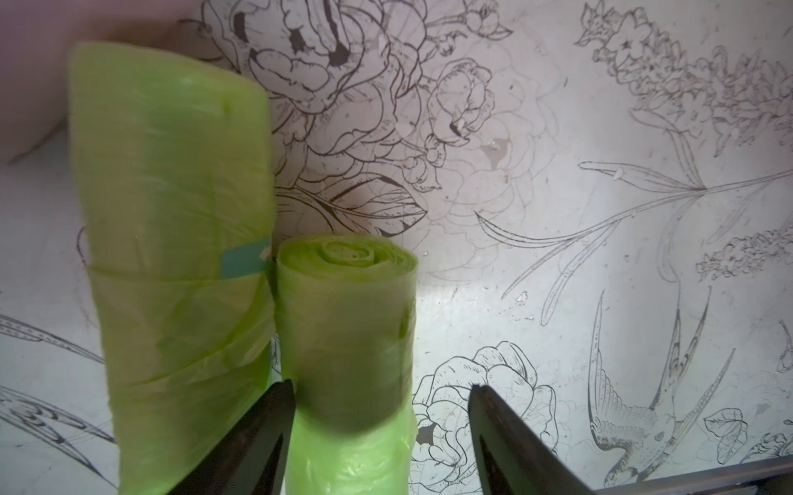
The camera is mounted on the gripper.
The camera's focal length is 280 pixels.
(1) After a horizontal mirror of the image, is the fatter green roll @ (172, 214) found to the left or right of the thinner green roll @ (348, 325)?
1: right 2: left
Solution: 1: right
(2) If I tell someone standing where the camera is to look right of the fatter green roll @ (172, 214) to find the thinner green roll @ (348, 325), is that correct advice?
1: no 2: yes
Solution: 2: yes
